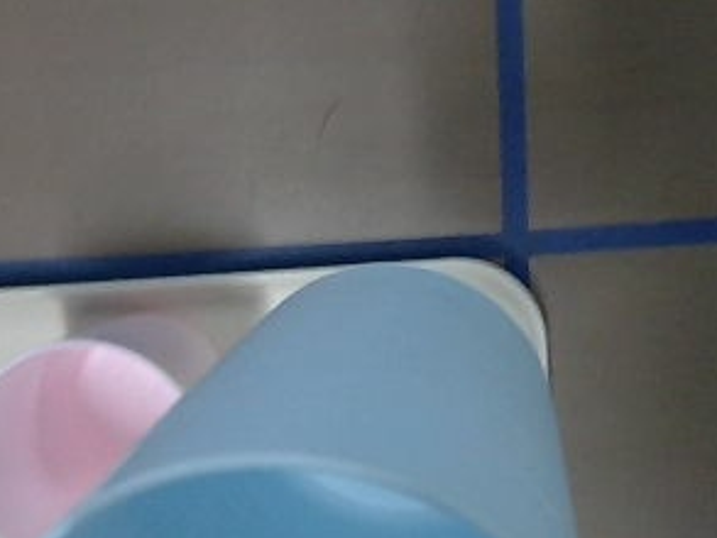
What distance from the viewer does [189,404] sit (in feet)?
0.542

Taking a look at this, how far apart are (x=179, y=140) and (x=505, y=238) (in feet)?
0.420

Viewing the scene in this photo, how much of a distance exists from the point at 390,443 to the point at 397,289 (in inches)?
2.16

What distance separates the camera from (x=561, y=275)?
0.434 m

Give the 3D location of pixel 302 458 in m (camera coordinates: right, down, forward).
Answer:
(-0.006, 0.022, 0.136)

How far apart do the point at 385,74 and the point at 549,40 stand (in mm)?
63

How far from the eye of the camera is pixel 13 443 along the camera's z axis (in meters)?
0.398

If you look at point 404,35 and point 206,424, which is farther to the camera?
point 404,35

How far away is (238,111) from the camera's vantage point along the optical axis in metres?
0.433

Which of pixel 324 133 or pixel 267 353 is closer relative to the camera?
pixel 267 353

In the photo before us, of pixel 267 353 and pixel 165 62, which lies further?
pixel 165 62

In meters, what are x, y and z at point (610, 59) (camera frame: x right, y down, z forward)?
(0.094, -0.079, 0.418)

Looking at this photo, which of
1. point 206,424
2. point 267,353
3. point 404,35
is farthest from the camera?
point 404,35

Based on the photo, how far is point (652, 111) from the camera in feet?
1.378

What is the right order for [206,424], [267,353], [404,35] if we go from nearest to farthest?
[206,424] < [267,353] < [404,35]

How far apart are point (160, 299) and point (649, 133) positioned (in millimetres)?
197

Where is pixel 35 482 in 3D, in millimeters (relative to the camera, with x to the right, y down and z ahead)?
(-108, 72, 404)

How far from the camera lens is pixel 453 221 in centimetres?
43.4

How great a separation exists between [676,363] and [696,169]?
7.7 centimetres

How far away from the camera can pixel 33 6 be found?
432 mm

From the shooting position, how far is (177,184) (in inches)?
17.32

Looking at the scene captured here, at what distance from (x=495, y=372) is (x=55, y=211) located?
30.5cm

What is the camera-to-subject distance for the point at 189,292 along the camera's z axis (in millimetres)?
443
